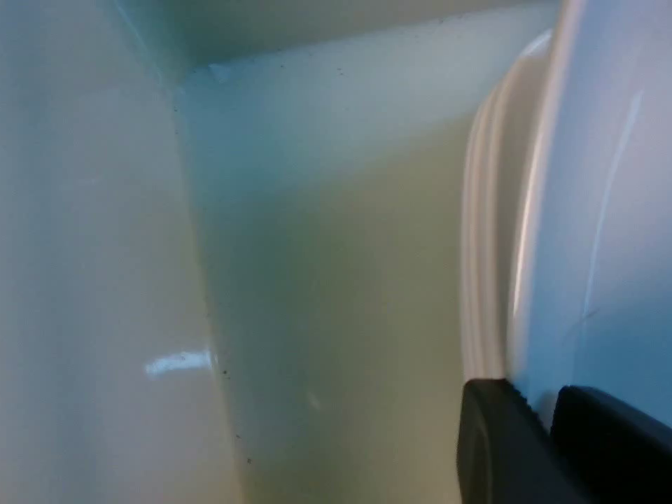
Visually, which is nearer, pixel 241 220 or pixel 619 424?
pixel 619 424

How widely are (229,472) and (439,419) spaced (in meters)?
0.064

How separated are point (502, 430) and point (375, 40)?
0.147 m

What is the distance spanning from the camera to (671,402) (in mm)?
175

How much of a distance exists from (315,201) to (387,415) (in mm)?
69

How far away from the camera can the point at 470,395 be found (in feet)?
0.362

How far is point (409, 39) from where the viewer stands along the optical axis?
0.680 ft

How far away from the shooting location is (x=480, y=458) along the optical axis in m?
0.094

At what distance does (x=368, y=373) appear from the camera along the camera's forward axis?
0.630 ft

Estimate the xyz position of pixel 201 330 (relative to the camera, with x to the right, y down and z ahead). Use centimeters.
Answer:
(-4.0, 2.4, 18.7)

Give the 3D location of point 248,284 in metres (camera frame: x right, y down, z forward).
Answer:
(-0.027, 0.010, 0.195)

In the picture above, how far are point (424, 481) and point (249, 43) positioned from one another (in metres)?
0.143

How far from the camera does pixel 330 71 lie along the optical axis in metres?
0.205

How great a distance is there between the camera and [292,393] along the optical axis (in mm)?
191

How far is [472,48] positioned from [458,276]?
0.241 feet

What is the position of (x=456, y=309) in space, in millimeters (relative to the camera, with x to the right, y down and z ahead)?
(36, 17, 194)

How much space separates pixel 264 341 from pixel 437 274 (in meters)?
0.057

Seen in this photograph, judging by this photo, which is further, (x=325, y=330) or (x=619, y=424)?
(x=325, y=330)

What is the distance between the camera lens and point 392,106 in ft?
0.671

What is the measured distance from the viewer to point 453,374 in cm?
19.1
